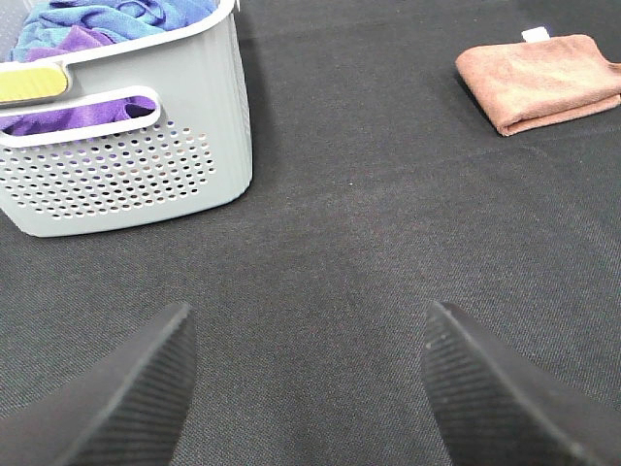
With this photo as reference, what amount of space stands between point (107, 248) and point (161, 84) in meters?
0.185

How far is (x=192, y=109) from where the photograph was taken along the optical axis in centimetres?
36.9

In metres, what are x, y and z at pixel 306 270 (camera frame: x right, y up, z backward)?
(-0.002, -0.052, -0.425)

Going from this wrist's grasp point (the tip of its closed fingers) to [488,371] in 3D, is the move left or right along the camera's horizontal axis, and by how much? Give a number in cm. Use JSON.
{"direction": "right", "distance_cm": 3.2}

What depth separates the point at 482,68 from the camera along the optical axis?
1.833 ft

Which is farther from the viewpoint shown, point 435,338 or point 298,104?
point 298,104

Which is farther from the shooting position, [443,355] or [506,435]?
[443,355]

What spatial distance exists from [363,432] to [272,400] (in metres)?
0.069

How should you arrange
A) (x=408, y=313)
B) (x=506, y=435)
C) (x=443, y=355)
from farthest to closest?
1. (x=408, y=313)
2. (x=443, y=355)
3. (x=506, y=435)

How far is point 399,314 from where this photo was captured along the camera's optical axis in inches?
15.48

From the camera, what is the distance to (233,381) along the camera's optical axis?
364 mm

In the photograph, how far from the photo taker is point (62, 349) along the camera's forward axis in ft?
1.273

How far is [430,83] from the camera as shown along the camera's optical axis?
59.0 centimetres

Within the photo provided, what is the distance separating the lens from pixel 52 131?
368mm

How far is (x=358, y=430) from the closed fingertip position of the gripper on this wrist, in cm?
25.0

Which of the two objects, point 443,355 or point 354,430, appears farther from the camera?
point 354,430

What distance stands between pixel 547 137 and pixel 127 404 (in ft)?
1.762

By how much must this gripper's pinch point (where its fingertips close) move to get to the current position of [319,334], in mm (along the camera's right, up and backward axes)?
(9, -67, -264)

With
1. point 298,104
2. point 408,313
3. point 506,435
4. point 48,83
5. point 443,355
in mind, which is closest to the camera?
point 506,435

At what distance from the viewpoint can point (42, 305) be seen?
0.415 meters

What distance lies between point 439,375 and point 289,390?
26.9cm

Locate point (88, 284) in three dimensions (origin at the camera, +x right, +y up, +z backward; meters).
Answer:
(-0.194, -0.065, -0.426)

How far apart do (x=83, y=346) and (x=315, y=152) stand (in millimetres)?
288

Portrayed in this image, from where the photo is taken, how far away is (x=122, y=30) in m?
0.505

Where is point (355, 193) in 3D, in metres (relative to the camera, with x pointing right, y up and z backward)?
(0.047, 0.018, -0.481)

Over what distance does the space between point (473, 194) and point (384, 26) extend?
0.325m

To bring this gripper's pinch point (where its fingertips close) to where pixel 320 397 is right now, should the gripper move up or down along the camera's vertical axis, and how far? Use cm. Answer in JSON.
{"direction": "down", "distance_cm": 10.5}
